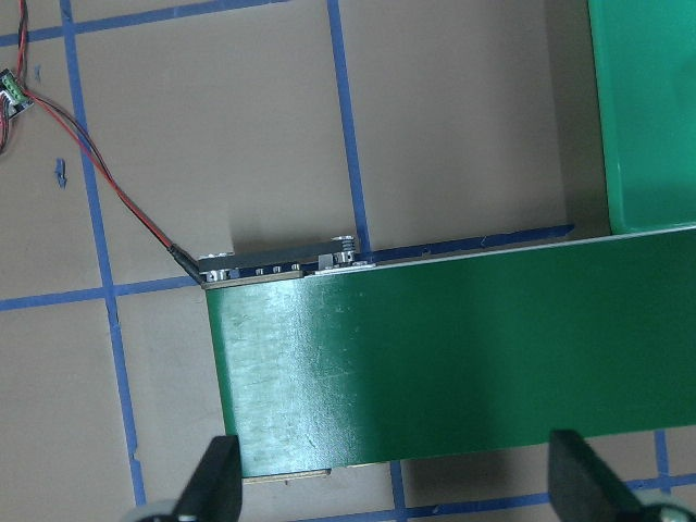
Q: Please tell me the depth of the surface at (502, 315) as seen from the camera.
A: It's roughly 382 millimetres from the lens.
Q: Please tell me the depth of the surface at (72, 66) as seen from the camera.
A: It's roughly 458 millimetres from the lens.
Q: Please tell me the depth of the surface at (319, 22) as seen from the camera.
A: It's roughly 449 millimetres from the lens.
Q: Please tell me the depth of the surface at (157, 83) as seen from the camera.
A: It's roughly 456 millimetres from the lens.
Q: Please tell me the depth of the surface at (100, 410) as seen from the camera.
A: It's roughly 471 millimetres from the lens.
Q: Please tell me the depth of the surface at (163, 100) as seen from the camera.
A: It's roughly 457 millimetres from the lens.
